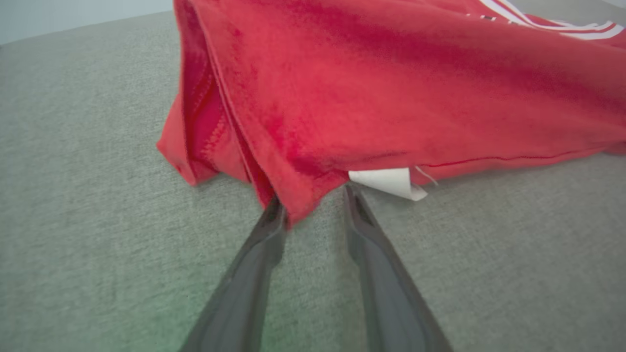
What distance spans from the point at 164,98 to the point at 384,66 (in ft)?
0.443

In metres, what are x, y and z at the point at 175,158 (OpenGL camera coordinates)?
(-0.067, 0.013, -0.114)

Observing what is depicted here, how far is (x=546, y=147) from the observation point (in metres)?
0.136

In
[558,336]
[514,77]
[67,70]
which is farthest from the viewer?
[67,70]

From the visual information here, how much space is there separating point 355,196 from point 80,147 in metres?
0.149

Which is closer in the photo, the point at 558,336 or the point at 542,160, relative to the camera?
the point at 558,336

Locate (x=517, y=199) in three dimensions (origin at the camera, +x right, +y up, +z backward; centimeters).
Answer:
(10.5, -0.7, -11.9)

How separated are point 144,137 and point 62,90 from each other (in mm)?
93

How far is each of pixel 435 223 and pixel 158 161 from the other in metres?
0.140

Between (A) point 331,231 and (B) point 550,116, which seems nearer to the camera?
(A) point 331,231

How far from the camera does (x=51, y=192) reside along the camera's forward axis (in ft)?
0.361

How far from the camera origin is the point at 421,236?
10.6 cm

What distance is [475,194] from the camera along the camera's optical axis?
11.9 cm

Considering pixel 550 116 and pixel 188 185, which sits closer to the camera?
pixel 188 185

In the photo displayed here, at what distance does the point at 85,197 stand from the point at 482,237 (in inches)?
7.40

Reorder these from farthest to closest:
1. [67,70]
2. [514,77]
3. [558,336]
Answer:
[67,70], [514,77], [558,336]

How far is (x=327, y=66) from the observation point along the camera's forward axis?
13.5cm

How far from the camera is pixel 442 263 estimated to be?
101mm

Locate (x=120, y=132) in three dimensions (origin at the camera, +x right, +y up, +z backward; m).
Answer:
(-0.108, 0.030, -0.130)

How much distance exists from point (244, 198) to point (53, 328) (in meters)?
0.086

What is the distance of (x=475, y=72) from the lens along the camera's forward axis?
5.43 inches

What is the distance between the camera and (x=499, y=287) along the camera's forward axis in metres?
0.097

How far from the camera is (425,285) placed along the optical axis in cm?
9.6
